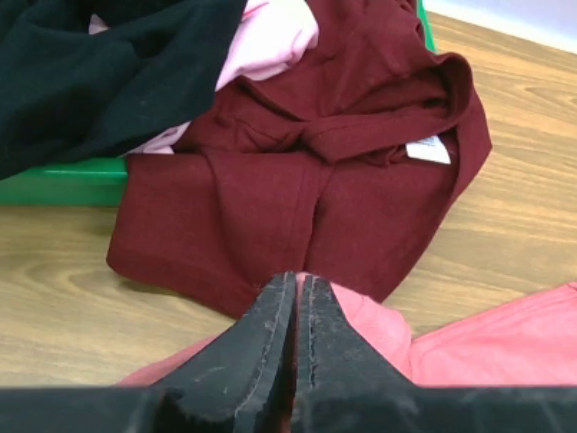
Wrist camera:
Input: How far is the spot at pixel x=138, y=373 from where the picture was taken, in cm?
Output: Close to 31.0 centimetres.
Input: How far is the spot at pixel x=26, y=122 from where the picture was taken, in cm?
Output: Close to 25.9 centimetres.
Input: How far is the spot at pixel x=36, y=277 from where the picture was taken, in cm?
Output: Close to 33.0 centimetres.
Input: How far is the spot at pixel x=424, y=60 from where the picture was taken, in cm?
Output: Close to 32.0 centimetres.
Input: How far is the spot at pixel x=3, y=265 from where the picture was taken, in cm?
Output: Close to 32.9 centimetres.
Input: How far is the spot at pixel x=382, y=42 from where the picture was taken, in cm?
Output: Close to 33.0 centimetres.
